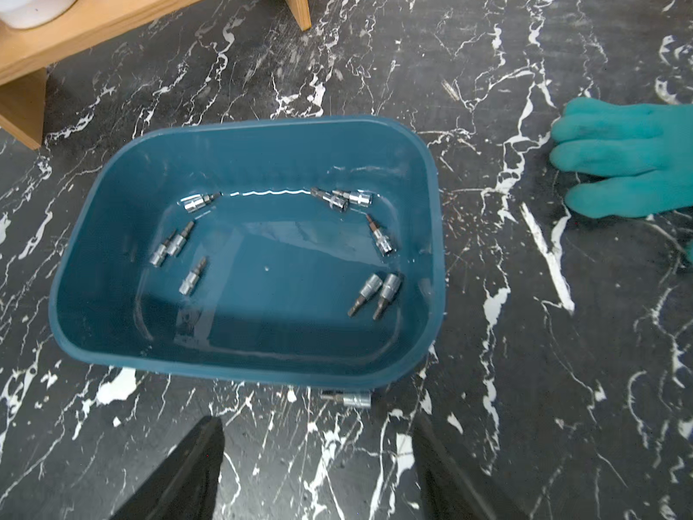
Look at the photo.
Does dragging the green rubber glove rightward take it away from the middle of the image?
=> yes
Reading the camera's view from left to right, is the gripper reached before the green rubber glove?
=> yes
